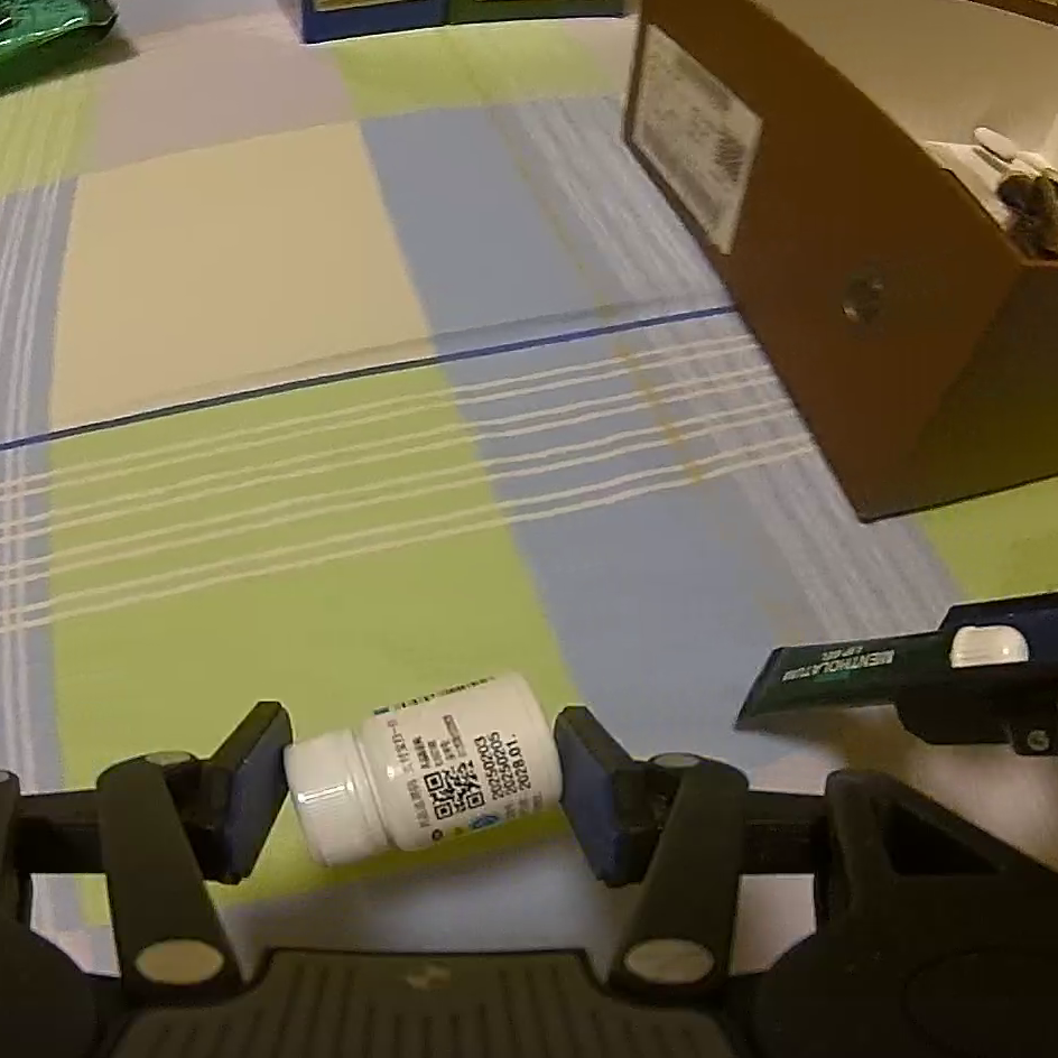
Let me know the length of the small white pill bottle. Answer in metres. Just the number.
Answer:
0.045
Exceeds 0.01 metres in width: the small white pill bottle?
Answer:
Yes.
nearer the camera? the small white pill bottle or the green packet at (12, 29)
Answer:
small white pill bottle
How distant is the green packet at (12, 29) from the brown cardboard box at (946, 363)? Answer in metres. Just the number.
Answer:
0.503
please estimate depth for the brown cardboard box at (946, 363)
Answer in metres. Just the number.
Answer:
0.202
